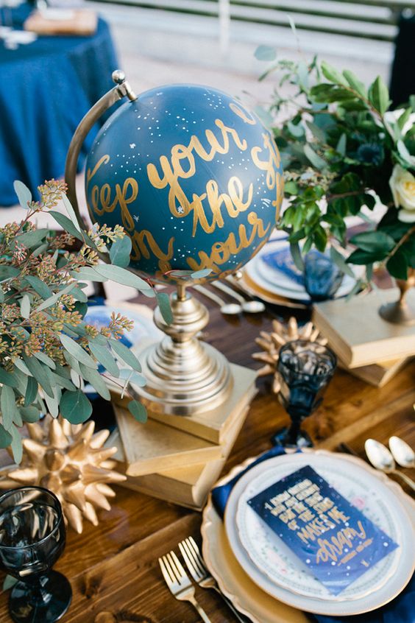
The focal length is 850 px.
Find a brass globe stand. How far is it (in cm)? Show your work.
Location: (179, 350)
Opposite edges: (88, 112), (203, 412)
Span in the image = √((203 - 88)² + (412 - 112)²) = 321 px
Physical span ≈ 41.6 cm
Distance from the camera = focal length × physical span / span in the image = 850 × 41.6 / 321 = 110.2 cm
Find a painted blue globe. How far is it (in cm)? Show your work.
Location: (185, 180)
Opposite edges: (107, 121), (265, 241)
Span in the image = √((265 - 107)² + (241 - 121)²) = 198 px
Physical span ≈ 22.3 cm
Distance from the camera = focal length × physical span / span in the image = 850 × 22.3 / 198 = 95.7 cm
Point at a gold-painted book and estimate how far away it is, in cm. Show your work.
Location: (188, 476)
Opposite edges: (128, 488), (254, 392)
Span in the image = √((254 - 128)² + (488 - 392)²) = 158 px
Physical span ≈ 19.9 cm
Distance from the camera = focal length × physical span / span in the image = 850 × 19.9 / 158 = 107.1 cm
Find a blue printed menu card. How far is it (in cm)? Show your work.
Location: (321, 529)
Opposite edges: (268, 487), (370, 567)
Span in the image = √((370 - 268)² + (567 - 487)²) = 130 px
Physical span ≈ 15.2 cm
Distance from the camera = focal length × physical span / span in the image = 850 × 15.2 / 130 = 99.4 cm
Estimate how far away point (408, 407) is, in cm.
121.8
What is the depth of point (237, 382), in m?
1.141
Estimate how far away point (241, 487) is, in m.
1.043
